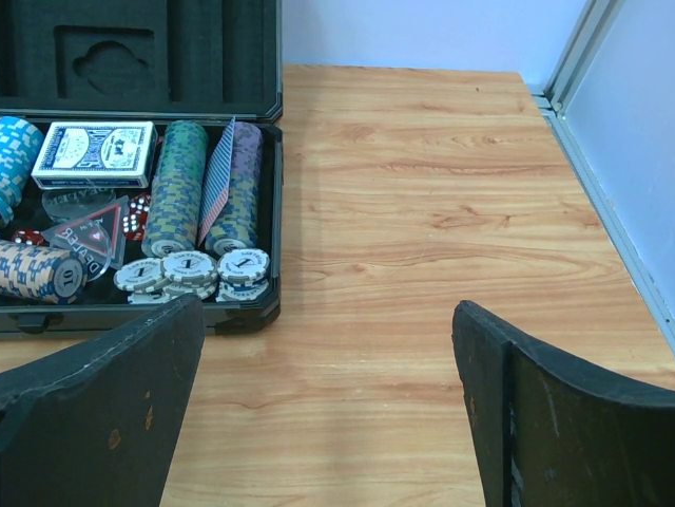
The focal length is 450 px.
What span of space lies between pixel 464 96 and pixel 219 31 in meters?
0.315

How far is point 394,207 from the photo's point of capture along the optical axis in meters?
0.455

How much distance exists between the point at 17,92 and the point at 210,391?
0.349 metres

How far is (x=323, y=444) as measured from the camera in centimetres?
31.4

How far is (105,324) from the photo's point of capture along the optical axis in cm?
32.5

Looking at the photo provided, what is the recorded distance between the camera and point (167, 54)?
1.432 feet

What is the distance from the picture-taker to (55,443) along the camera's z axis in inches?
2.97

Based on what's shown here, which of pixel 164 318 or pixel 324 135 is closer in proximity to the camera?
pixel 164 318

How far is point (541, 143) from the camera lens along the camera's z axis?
538 mm

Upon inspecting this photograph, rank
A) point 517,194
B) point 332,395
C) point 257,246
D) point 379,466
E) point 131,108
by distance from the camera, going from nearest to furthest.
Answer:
point 379,466 < point 332,395 < point 257,246 < point 131,108 < point 517,194

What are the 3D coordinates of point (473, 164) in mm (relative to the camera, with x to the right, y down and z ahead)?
(153, -100, 505)

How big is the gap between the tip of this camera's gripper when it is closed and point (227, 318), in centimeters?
19.9

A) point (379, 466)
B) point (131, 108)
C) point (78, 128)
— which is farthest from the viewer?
point (131, 108)

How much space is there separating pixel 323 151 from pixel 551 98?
37.0 cm

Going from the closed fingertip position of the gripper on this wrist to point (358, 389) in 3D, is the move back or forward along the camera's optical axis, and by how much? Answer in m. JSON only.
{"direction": "forward", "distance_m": 0.190}

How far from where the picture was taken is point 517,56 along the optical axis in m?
0.613

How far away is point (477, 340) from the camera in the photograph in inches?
4.77

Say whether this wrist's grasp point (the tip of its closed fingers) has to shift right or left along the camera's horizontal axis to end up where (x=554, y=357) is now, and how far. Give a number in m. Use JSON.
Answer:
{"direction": "right", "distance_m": 0.048}

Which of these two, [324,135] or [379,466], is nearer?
[379,466]

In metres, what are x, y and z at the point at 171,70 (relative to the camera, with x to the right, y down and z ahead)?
(-0.162, -0.179, 0.442)

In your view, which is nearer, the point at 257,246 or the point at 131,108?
the point at 257,246

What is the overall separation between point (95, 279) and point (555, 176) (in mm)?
470

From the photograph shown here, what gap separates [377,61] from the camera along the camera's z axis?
611 millimetres

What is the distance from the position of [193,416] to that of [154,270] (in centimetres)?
11.2

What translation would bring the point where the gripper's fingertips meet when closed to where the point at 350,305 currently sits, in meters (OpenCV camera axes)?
(0.015, 0.027, 0.233)

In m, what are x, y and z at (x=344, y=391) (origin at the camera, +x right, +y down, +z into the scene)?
(0.005, 0.102, 0.337)

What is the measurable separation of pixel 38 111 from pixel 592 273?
54.4 cm
